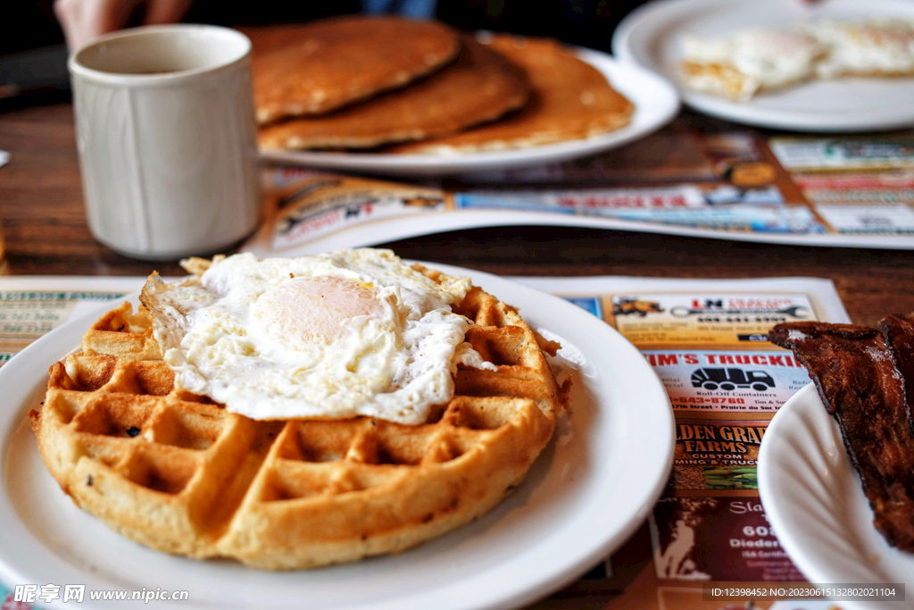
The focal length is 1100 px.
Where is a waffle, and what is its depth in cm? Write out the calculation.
Pixel: (289, 463)
Opposite edges: (44, 456), (548, 438)
Apparent size = sqrt((548 - 44)^2 + (456 - 438)^2) = 504 px
True size: about 15.7 cm
Distance from the camera = focal length * true size / apparent size = 1100 * 15.7 / 504 = 34.3 cm
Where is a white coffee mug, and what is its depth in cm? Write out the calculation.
Pixel: (166, 140)
Opposite edges: (155, 27), (179, 257)
Apparent size = sqrt((179 - 155)^2 + (257 - 27)^2) = 231 px
True size: about 9.9 cm
Distance from the camera = focal length * true size / apparent size = 1100 * 9.9 / 231 = 47.1 cm
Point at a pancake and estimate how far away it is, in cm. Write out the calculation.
Pixel: (414, 107)
Opposite edges: (262, 147), (526, 76)
Apparent size = sqrt((526 - 262)^2 + (147 - 76)^2) = 273 px
True size: about 14.0 cm
Distance from the camera = focal length * true size / apparent size = 1100 * 14.0 / 273 = 56.4 cm
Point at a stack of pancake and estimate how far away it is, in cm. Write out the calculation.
Pixel: (425, 88)
Opposite edges: (255, 83), (631, 105)
Apparent size = sqrt((631 - 255)^2 + (105 - 83)^2) = 377 px
True size: about 19.7 cm
Distance from the camera = focal length * true size / apparent size = 1100 * 19.7 / 377 = 57.5 cm
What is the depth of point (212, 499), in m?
0.332
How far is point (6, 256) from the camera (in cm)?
48.5
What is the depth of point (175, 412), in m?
0.351
